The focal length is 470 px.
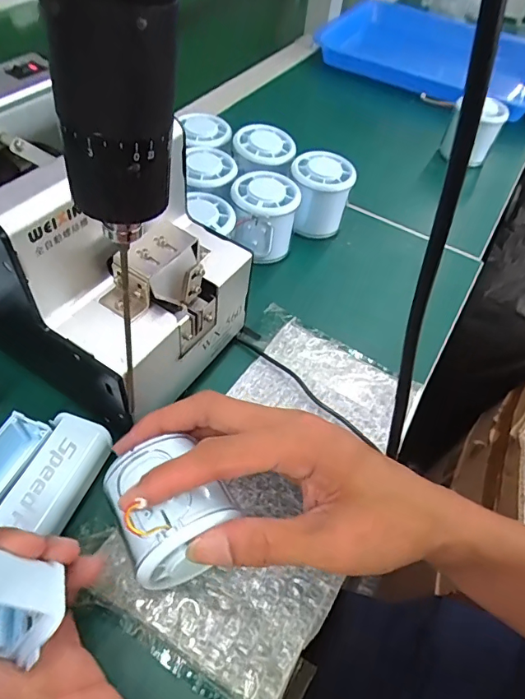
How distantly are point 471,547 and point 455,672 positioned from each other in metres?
0.204

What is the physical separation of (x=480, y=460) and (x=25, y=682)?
64.3cm

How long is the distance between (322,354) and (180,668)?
216mm

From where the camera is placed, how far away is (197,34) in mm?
1030

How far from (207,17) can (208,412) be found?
106.0 cm

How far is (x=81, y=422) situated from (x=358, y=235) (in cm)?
30.6

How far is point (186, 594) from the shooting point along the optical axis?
246 millimetres

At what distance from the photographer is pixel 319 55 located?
69.4 centimetres

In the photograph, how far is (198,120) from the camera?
0.439 metres

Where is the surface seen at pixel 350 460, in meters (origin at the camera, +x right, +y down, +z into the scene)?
(0.041, 0.052, 0.218)

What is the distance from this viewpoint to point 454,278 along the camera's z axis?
1.516 ft

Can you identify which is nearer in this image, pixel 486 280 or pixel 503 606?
pixel 503 606

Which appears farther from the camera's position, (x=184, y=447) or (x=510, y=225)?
(x=510, y=225)

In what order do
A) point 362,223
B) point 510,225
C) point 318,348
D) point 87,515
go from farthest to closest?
point 510,225, point 362,223, point 318,348, point 87,515

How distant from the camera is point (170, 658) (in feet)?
0.760

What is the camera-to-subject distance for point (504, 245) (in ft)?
2.105

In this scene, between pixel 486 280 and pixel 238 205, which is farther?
pixel 486 280

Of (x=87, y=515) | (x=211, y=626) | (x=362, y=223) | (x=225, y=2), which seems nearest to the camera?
(x=211, y=626)

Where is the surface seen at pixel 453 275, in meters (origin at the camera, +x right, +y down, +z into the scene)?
(0.189, -0.073, 0.460)

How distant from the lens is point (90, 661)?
0.206 metres

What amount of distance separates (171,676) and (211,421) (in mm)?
125

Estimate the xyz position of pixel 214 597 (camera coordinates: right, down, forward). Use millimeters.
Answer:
(-25, 131, 246)

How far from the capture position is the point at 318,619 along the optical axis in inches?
9.68
